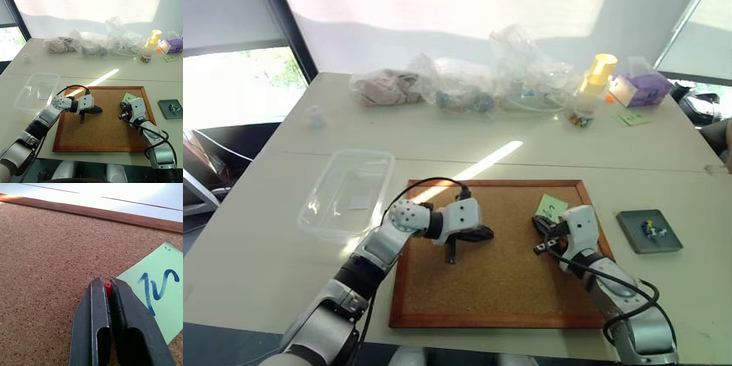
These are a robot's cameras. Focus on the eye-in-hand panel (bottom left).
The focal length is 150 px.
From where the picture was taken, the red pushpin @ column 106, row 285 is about 9.2 centimeters away.
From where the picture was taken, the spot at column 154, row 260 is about 12.7 centimeters away.
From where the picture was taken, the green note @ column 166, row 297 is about 10.5 centimeters away.
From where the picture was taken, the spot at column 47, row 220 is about 16.7 centimeters away.
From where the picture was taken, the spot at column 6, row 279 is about 11.4 centimeters away.
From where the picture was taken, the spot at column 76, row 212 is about 17.5 centimeters away.
